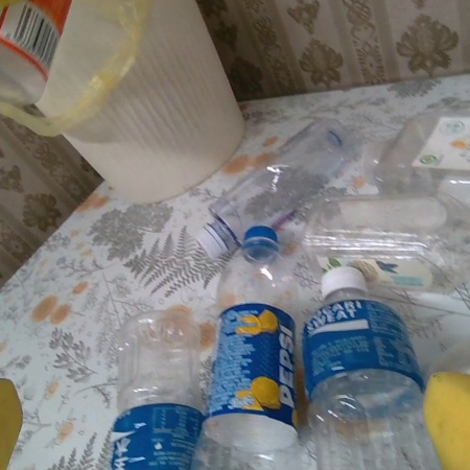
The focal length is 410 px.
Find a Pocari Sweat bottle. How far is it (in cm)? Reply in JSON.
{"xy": [363, 380], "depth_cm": 20.6}
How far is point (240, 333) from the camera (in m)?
0.264
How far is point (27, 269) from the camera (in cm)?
60.9
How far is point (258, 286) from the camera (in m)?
0.366
